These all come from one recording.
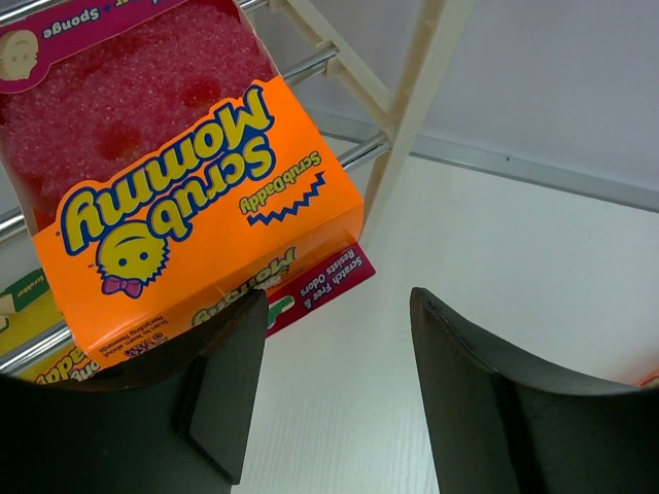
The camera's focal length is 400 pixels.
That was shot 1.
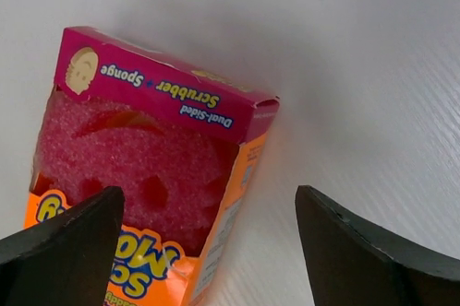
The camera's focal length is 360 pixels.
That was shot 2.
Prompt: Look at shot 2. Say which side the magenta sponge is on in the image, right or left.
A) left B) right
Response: A)

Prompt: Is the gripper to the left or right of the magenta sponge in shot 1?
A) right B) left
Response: A)

